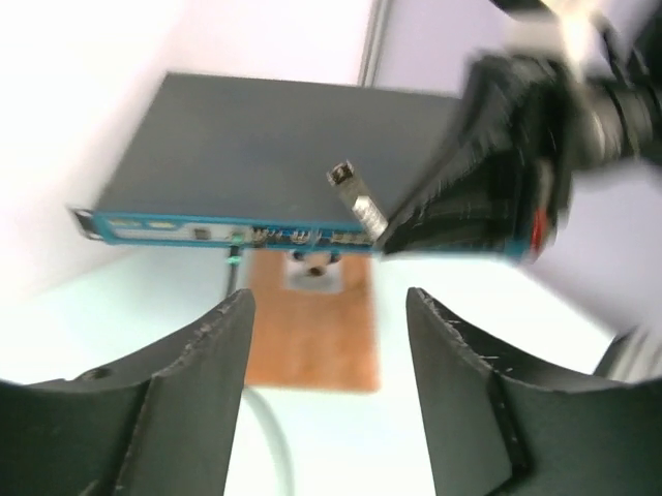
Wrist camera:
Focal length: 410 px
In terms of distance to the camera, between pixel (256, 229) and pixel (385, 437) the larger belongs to pixel (385, 437).
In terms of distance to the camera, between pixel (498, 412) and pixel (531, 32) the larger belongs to pixel (531, 32).
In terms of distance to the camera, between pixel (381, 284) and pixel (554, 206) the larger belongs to pixel (381, 284).
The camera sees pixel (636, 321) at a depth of 29.6 in.
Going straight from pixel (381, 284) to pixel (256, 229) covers 15.4 in.
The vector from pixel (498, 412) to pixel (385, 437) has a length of 22.1 in.
